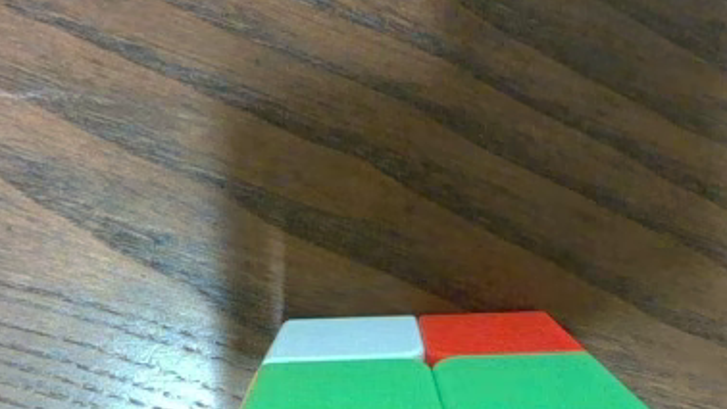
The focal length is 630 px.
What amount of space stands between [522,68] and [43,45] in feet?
0.268

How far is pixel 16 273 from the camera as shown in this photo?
0.114 metres

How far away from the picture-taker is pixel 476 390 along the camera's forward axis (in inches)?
3.13

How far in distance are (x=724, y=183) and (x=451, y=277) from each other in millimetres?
55

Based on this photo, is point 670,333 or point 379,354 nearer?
point 379,354

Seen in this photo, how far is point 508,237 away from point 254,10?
2.34 inches

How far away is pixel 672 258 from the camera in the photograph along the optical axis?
11.4 cm

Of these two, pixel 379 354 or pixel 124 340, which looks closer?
pixel 379 354

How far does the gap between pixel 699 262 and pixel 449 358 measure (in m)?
0.057

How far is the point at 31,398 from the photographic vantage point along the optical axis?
11.6 cm

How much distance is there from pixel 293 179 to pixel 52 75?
0.143 ft

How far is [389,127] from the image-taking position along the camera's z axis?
4.42 inches

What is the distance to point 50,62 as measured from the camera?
112mm

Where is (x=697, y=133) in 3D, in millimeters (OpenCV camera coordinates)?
(62, -13, 112)

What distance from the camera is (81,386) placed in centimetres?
11.6

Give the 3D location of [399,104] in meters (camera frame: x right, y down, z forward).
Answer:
(0.007, -0.017, 0.112)

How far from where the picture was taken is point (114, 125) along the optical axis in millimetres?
112

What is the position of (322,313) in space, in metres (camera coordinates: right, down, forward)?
(-0.007, 0.020, 0.115)

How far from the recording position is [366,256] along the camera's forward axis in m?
0.114

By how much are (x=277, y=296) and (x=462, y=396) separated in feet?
0.153
